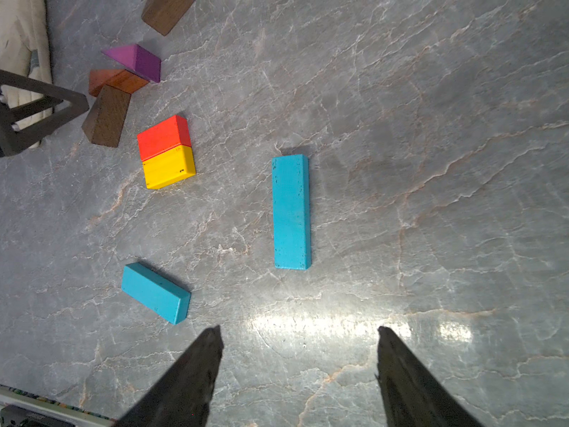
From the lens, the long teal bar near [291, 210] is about 20.3 centimeters away.
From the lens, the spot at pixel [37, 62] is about 33.4 centimeters away.
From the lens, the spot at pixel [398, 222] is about 18.4 centimeters away.
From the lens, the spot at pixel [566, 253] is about 14.7 centimeters away.
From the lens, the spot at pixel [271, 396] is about 23.2 centimeters away.
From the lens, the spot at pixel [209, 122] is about 24.9 centimeters away.
